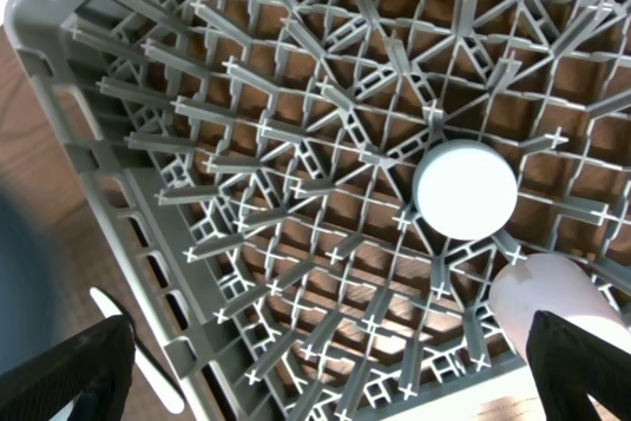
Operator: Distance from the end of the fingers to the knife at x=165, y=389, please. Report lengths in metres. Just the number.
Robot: 0.410
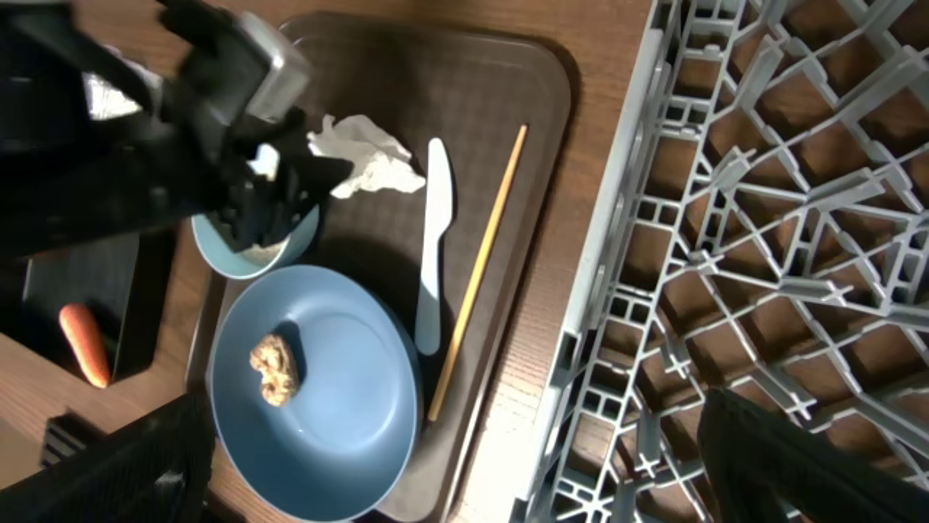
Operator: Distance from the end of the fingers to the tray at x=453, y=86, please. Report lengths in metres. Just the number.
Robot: 0.330
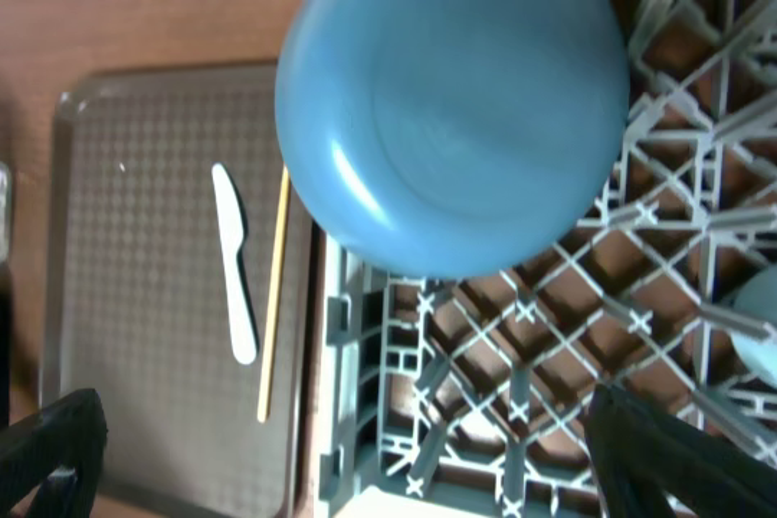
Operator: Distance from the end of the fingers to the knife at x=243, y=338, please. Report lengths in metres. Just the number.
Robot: 0.322
